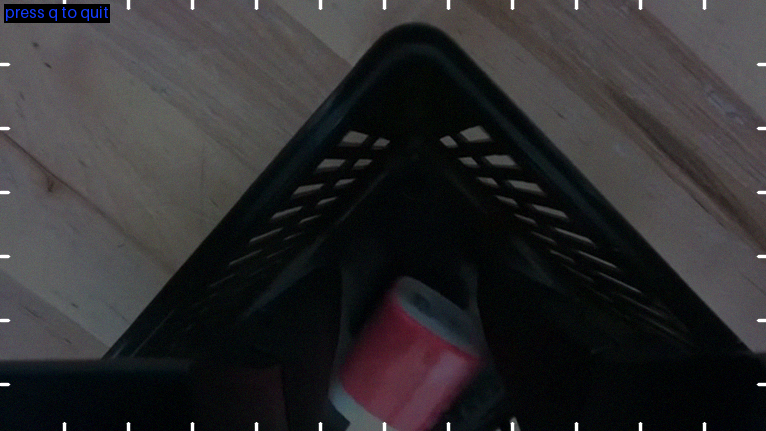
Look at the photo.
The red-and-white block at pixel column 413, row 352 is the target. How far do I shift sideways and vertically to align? 2 mm left and 11 mm down to line up with the red-and-white block at pixel column 413, row 352.
